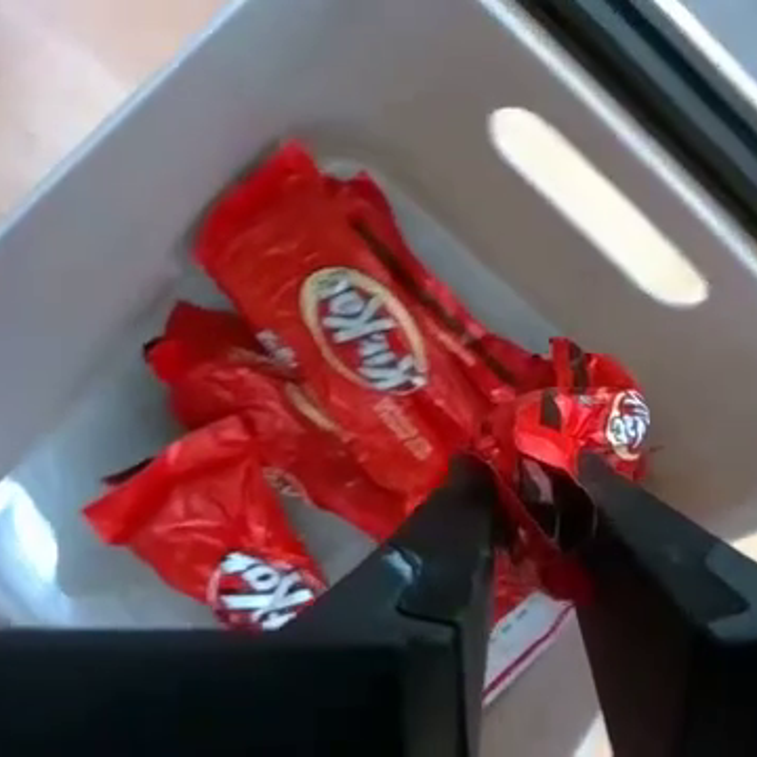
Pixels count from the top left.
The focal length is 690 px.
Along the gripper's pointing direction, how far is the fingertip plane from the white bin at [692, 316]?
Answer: around 4.9cm
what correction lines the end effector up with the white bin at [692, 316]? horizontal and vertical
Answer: 3.6cm to the right / 1.5cm up
